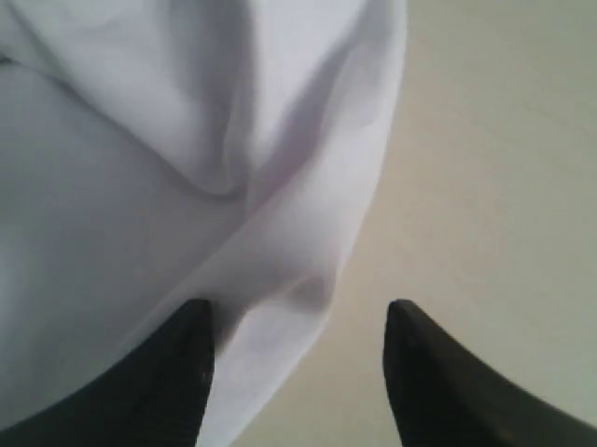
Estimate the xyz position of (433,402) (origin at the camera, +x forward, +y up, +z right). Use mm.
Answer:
(85, -36, 25)

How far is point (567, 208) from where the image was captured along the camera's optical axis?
0.521 feet

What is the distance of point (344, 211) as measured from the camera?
15.9 centimetres

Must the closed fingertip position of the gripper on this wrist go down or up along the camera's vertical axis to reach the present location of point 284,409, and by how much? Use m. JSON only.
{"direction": "down", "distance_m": 0.040}

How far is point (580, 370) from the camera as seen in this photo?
0.499 feet

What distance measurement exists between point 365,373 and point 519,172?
89 millimetres

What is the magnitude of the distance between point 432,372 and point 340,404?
0.089 meters

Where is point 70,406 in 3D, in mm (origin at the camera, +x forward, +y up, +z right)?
(71, -31, -34)

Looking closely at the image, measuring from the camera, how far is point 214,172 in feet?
0.520

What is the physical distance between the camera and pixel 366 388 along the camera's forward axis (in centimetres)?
16.4

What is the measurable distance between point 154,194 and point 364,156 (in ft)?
0.248

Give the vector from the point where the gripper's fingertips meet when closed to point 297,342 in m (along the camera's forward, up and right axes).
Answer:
(0.039, -0.014, -0.002)

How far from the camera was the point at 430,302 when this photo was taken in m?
0.160

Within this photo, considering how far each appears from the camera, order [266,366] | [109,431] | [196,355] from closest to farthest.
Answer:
[109,431] < [196,355] < [266,366]

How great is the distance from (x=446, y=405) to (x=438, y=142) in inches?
4.25

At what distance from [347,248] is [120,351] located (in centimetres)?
8.3

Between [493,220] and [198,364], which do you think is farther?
[493,220]

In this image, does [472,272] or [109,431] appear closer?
[109,431]

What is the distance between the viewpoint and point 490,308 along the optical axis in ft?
0.516

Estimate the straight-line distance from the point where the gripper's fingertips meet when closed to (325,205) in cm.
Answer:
4.9

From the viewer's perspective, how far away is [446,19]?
6.81 inches

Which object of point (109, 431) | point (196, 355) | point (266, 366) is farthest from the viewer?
point (266, 366)

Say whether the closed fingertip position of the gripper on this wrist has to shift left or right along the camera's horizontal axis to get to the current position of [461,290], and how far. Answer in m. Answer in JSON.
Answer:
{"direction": "right", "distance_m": 0.055}

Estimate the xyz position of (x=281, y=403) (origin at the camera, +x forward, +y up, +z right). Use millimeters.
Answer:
(167, -72, -6)

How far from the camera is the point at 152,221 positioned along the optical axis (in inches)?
6.40
